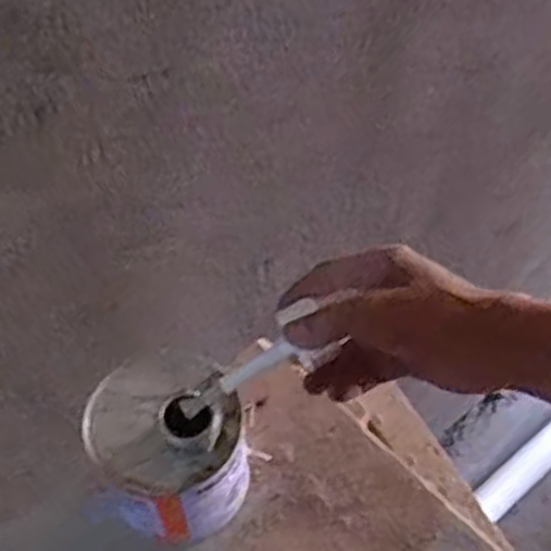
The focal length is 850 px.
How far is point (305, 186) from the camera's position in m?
1.064

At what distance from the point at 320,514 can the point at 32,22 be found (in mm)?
448

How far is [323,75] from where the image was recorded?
106.8 cm

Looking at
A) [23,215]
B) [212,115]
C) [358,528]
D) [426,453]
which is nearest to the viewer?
[358,528]

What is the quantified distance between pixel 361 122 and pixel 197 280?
29.8cm

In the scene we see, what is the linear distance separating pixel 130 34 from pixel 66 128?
4.02 inches

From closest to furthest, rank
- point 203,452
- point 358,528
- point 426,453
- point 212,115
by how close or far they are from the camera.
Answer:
1. point 203,452
2. point 358,528
3. point 426,453
4. point 212,115

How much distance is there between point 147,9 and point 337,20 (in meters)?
0.321

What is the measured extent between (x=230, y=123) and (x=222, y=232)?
0.412 feet

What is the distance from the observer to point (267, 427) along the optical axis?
0.623 m

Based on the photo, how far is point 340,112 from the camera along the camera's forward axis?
3.573ft

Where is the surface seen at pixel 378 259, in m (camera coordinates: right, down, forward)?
(0.061, -0.009, 0.514)

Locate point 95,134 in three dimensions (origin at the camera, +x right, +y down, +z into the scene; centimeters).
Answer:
(-17.0, -13.2, 81.2)

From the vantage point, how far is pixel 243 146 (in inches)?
39.18

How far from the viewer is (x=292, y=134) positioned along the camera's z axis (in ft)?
3.403

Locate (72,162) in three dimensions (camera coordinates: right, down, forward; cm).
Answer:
(-19.3, -10.7, 81.6)

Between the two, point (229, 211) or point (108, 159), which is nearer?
point (108, 159)

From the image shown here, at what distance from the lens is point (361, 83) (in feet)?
3.573

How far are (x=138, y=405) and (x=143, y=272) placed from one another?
43.9 cm

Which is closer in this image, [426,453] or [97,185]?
[426,453]

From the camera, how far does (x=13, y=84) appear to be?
28.43 inches

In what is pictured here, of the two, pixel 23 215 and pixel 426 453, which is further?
pixel 23 215

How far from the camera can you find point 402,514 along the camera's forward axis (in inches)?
22.98
